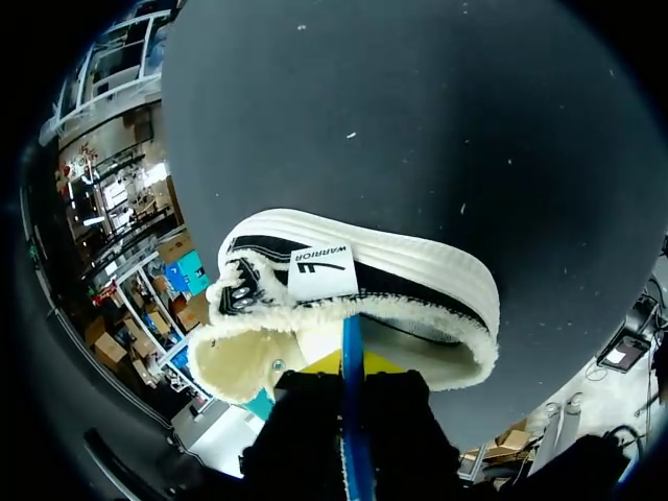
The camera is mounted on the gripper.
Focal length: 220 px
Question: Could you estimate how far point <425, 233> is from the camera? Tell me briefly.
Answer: Somewhere near 12.2 cm.

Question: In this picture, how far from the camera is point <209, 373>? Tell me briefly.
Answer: Around 10.4 cm.

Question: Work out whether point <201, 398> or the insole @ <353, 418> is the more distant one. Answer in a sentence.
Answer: It would be point <201, 398>.

